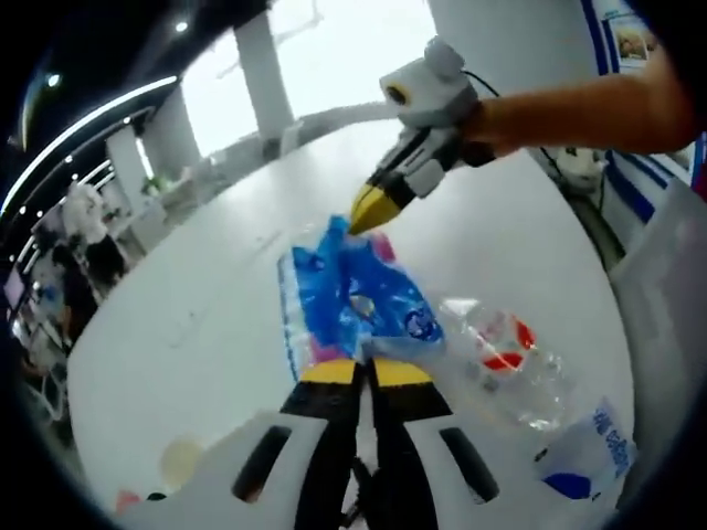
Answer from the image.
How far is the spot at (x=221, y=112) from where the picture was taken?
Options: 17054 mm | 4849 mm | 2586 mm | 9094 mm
2586 mm
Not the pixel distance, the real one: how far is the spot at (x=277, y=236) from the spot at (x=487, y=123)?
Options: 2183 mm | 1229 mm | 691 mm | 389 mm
389 mm
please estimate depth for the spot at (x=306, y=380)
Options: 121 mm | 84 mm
84 mm
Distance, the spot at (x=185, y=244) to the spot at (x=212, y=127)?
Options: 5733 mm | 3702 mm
3702 mm
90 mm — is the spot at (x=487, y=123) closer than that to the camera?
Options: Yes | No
No
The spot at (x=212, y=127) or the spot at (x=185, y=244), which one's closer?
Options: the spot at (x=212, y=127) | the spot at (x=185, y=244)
the spot at (x=185, y=244)
